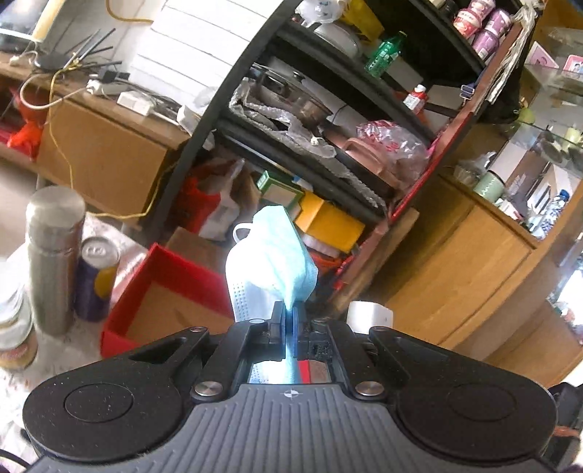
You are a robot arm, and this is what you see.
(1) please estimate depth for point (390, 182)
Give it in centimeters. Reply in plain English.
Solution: Relative to the camera, point (390, 182) sits at a depth of 67.4 cm.
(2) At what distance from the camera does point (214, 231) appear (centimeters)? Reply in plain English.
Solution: The range from the camera to point (214, 231) is 80.2 cm.
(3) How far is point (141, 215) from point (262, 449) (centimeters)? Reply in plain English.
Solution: The distance from point (141, 215) to point (262, 449) is 73.3 cm.
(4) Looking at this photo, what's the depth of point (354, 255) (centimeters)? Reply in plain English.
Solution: Point (354, 255) is at a depth of 79.0 cm.
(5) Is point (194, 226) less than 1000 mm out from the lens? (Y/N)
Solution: Y
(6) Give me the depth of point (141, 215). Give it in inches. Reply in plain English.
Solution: Looking through the camera, point (141, 215) is about 25.5 in away.
